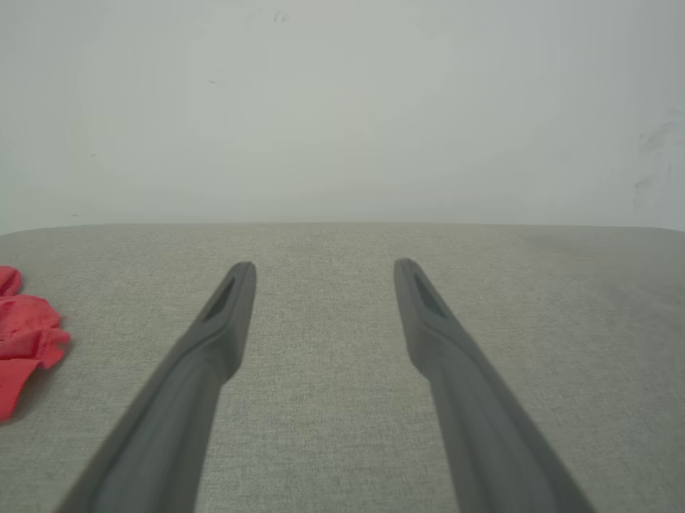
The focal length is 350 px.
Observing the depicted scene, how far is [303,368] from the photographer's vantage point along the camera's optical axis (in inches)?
9.78

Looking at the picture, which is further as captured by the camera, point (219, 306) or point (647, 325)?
point (647, 325)

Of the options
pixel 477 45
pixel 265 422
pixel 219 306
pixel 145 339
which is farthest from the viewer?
pixel 477 45

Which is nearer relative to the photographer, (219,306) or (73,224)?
(219,306)

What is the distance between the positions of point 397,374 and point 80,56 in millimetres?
621

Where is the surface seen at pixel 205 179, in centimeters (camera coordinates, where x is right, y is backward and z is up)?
(-24.1, -60.2, 13.5)

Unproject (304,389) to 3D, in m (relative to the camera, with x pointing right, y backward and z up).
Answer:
(-0.026, -0.235, -0.089)

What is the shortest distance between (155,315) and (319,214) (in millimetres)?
409

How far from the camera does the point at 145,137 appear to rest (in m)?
0.557

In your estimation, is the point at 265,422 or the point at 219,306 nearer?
the point at 219,306

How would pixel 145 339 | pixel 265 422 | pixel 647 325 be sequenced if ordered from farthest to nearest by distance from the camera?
1. pixel 647 325
2. pixel 145 339
3. pixel 265 422

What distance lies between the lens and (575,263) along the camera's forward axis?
404mm

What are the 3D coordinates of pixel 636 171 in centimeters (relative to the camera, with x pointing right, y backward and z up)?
(60.8, -69.9, 17.6)

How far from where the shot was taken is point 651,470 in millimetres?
205

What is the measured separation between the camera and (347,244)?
0.416 meters

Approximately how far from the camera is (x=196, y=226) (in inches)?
17.74

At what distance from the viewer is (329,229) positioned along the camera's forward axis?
455mm

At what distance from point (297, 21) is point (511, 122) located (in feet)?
1.323

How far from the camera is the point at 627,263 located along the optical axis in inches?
16.30

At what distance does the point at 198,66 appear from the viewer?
0.515 metres

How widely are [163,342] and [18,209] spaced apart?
1.874 ft

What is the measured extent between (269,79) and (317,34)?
0.325 ft

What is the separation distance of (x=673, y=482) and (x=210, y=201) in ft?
2.142
